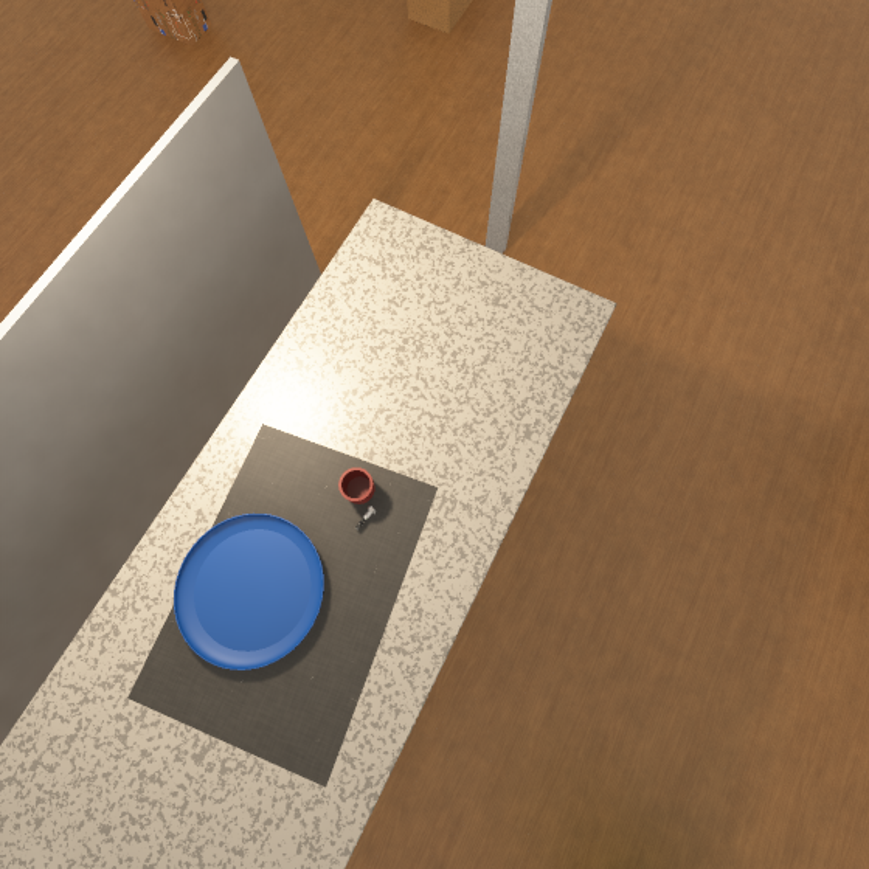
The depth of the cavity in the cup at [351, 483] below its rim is 1.7 in.
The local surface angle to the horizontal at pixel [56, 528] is 90 degrees.
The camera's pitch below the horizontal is 73 degrees.
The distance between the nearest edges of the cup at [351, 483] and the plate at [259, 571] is 3.8 in.
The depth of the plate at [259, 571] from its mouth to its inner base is 0.7 in.
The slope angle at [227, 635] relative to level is 0 degrees.
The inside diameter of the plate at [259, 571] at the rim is 10.2 in.
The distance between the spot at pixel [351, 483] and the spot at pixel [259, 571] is 8.9 in.
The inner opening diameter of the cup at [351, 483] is 2.0 in.
